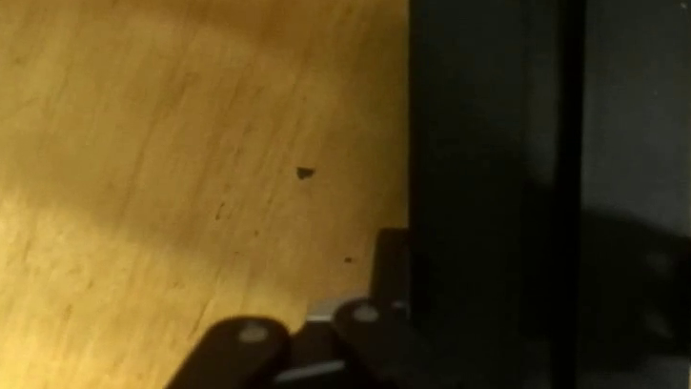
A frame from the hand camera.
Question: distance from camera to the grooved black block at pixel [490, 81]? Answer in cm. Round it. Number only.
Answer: 14

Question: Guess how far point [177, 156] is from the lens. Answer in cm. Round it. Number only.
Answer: 20

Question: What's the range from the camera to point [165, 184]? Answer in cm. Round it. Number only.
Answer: 20

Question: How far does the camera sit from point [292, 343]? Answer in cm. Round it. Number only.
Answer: 12

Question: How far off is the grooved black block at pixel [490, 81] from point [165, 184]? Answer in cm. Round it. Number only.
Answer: 10

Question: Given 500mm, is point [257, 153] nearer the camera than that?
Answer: Yes.

